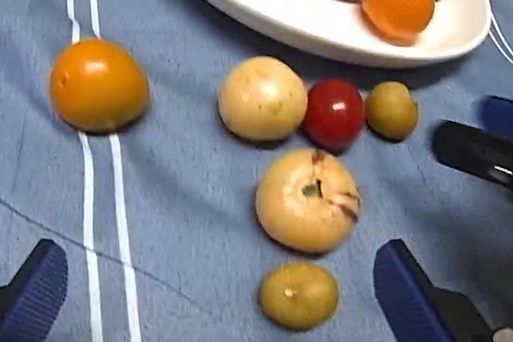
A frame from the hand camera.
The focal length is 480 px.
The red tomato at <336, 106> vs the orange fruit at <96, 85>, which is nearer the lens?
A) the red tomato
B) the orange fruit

B

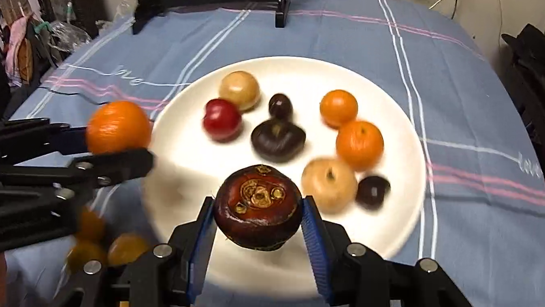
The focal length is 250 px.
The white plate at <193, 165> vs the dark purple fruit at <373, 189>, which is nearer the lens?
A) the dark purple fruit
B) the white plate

A

